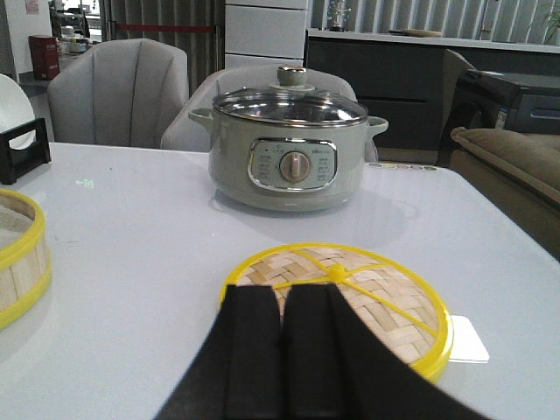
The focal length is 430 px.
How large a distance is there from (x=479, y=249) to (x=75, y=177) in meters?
0.627

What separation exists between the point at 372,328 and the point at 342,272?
6.5 cm

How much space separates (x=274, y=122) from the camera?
56.1 cm

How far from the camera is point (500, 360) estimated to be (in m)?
0.384

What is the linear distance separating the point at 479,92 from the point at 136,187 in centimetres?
183.2

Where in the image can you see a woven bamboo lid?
[350, 293]

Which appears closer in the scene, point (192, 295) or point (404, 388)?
point (404, 388)

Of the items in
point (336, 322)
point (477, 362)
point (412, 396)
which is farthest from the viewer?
point (477, 362)

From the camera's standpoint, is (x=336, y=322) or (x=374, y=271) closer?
(x=336, y=322)

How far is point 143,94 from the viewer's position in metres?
1.494

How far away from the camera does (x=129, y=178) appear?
73.0cm

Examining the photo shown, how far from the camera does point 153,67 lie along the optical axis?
1476 millimetres

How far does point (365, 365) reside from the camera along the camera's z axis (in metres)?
0.081

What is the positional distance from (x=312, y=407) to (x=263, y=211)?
1.852 ft

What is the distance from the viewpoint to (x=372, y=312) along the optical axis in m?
0.377

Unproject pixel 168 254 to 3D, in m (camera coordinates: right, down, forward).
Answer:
(-0.128, 0.064, 0.510)

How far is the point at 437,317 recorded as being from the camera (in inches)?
15.65

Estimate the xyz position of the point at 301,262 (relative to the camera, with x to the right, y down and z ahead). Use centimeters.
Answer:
(2.5, 6.6, 44.7)
